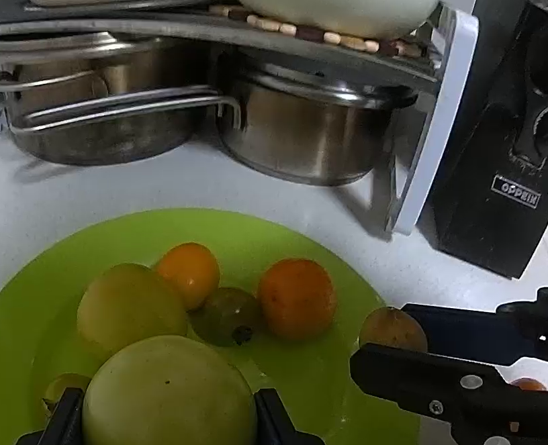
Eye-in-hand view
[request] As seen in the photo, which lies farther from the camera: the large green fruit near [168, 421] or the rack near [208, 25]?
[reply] the rack
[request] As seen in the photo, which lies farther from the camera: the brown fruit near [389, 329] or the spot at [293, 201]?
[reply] the spot at [293, 201]
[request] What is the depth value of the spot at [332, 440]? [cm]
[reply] 16.6 centimetres
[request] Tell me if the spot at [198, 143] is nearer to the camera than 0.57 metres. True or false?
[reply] true
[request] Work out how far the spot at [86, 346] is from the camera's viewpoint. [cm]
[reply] 15.4 centimetres
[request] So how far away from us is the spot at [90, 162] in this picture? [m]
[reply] 0.315 metres
